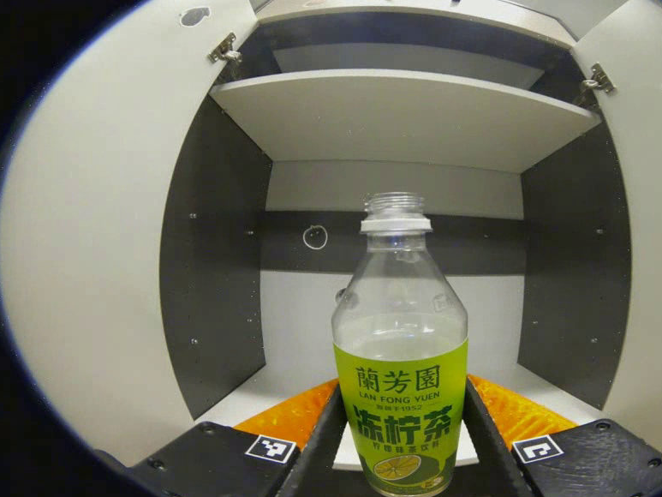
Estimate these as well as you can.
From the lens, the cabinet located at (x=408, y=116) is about 12 inches away.
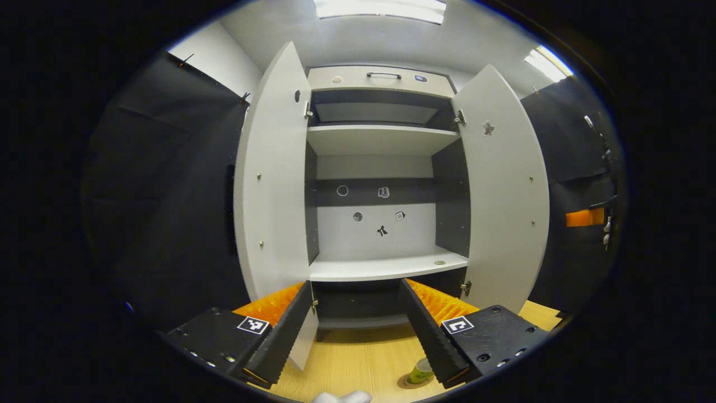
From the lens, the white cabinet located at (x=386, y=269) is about 18 inches away.
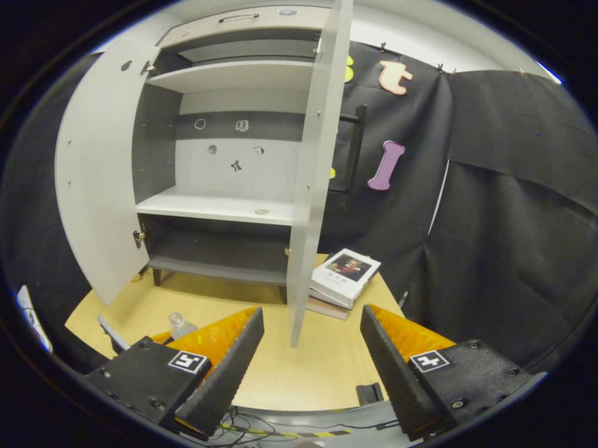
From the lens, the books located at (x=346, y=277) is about 25 inches away.
